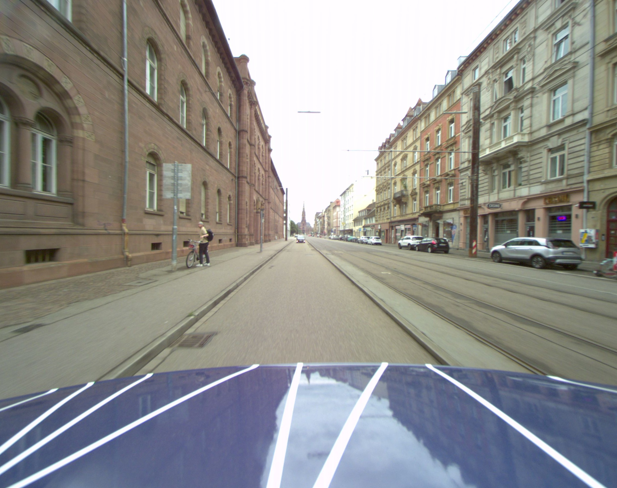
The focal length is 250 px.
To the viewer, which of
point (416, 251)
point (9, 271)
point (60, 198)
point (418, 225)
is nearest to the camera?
point (9, 271)

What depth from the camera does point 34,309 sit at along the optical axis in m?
4.67

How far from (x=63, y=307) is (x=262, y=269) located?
779 cm

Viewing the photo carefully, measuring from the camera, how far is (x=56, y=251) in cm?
667

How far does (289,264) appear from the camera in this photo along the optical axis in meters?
14.0

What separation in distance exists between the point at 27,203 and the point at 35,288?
221cm

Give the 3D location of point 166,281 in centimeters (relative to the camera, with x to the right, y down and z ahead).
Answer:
(-450, 116, 777)

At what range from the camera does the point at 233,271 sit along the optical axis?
10.4 metres

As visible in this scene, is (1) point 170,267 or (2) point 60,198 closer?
(2) point 60,198

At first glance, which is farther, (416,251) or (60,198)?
(416,251)

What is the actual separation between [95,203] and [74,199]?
65 centimetres

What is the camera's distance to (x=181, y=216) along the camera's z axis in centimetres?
1470

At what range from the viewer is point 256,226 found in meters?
34.3

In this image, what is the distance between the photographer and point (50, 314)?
176 inches

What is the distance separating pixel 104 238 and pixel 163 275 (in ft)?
7.65

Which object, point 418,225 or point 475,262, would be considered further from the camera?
point 418,225

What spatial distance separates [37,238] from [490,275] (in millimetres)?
14671

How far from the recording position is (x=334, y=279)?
29.5 feet

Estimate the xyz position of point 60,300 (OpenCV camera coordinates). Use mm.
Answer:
(-5371, 1218, 5248)

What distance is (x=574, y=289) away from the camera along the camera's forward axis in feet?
26.9

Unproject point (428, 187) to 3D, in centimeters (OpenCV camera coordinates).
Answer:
(1551, -736, 3324)

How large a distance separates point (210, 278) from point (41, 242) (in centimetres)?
441

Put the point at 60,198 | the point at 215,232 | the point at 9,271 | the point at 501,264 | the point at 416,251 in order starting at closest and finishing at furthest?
the point at 9,271 < the point at 60,198 < the point at 501,264 < the point at 215,232 < the point at 416,251
